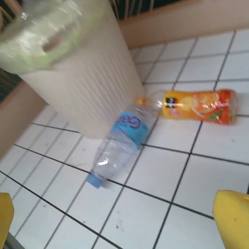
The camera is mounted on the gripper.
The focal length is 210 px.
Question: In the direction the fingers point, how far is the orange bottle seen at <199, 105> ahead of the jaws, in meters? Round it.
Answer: 0.28

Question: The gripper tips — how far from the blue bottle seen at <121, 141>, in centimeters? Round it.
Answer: 32

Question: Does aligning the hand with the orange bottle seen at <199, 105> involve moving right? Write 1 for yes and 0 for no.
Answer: 1

